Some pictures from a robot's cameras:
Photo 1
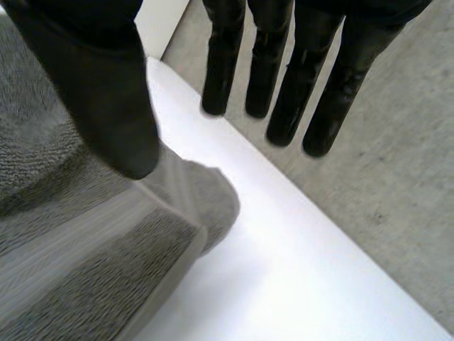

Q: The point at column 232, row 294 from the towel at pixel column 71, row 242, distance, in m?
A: ~0.157 metres
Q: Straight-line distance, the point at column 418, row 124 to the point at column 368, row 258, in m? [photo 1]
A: ~0.282 metres
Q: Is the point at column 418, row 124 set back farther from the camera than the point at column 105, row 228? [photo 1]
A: yes
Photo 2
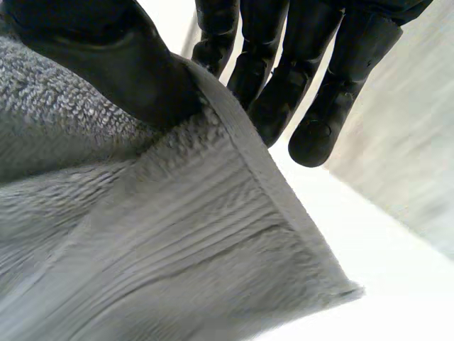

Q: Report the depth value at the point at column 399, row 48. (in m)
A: ~0.510 metres
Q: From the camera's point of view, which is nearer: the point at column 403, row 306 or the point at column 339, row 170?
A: the point at column 403, row 306
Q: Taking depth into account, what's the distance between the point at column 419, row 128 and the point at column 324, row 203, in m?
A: ~0.229 metres
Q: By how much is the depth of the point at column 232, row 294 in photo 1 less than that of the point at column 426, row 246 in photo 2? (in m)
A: 0.219 metres
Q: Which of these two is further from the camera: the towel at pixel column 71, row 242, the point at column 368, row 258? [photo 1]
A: the point at column 368, row 258
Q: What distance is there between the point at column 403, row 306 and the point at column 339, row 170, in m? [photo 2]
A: ~0.325 metres
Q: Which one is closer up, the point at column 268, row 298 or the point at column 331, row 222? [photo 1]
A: the point at column 268, row 298
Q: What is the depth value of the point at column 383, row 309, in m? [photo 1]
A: ~0.437 metres
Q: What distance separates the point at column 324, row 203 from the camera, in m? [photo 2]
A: ~0.473 metres
